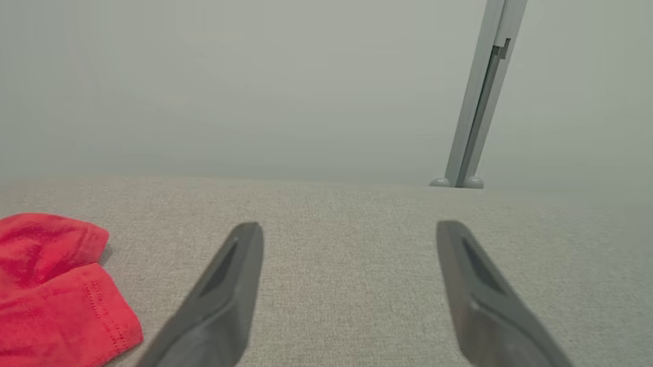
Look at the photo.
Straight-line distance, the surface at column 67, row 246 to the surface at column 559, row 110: 31.5 inches.
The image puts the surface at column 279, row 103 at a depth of 29.7 inches.
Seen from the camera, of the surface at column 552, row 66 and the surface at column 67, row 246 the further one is the surface at column 552, row 66.
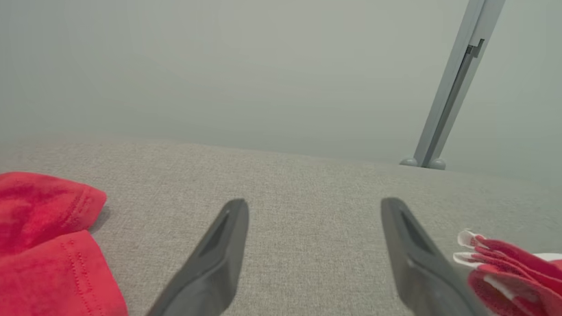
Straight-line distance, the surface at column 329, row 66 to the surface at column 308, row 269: 19.1 inches.
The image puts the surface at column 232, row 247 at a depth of 3.5 inches.
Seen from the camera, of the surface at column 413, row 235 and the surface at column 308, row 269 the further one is the surface at column 308, row 269.
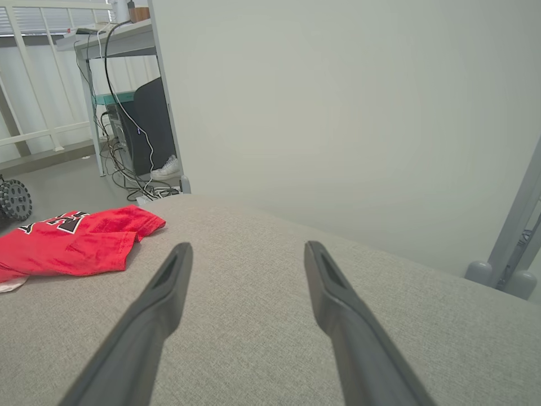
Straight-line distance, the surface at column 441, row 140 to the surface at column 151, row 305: 24.5 inches.
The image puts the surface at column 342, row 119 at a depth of 25.9 inches.
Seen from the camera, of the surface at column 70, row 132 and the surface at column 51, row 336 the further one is the surface at column 70, row 132.
